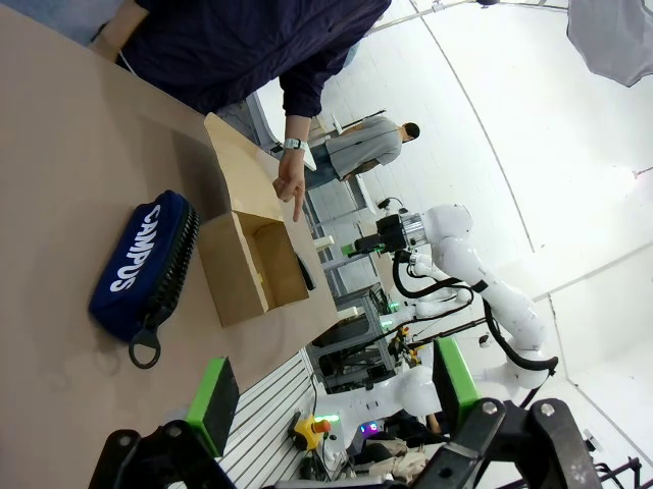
* **camera distance point <370, 159> minus point <203, 402> (m):** 2.9
* **measured depth of point <354, 327> (m):** 2.7
* **camera depth of point <566, 137> (m):** 3.5
* **point <494, 423>–point <354, 327> distance (m):** 2.7
* **front-most of point <72, 113>, point <346, 342>:** point <72, 113>
* **point <494, 423> depth (m):** 0.1
